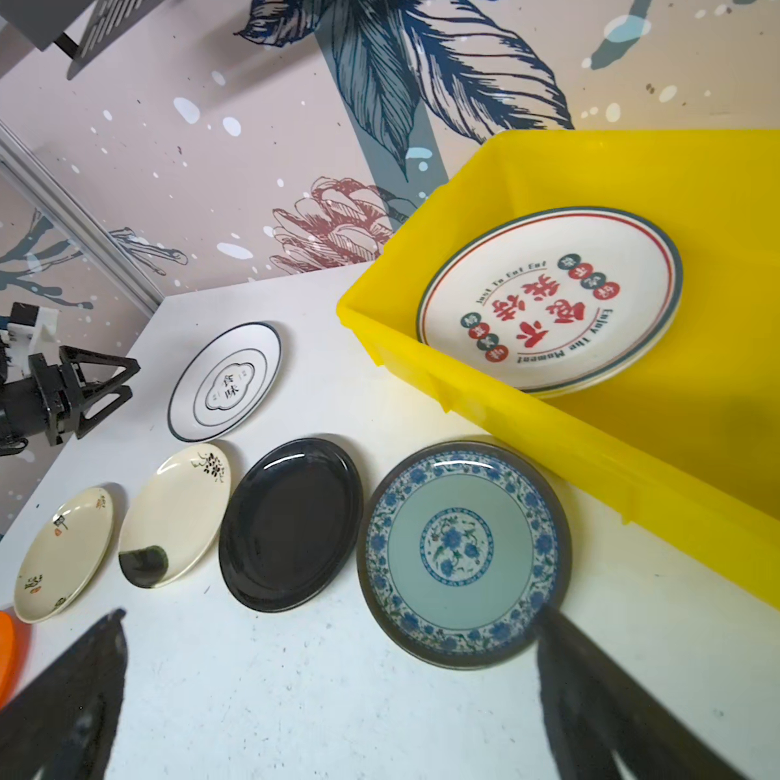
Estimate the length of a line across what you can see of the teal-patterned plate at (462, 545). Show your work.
Actual size ~ 14.9 cm
Opposite edges: (396, 641), (529, 464)
Apparent size = sqrt((529 - 396)**2 + (641 - 464)**2) = 221 px
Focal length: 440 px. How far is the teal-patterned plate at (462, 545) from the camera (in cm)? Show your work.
Depth = focal length * actual size / apparent size = 440 * 14.9 / 221 = 29.7 cm
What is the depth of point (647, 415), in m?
0.31
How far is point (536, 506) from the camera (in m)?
0.31
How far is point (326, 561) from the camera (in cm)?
36.0
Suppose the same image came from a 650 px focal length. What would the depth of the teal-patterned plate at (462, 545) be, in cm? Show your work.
Depth = focal length * actual size / apparent size = 650 * 14.9 / 221 = 43.8 cm
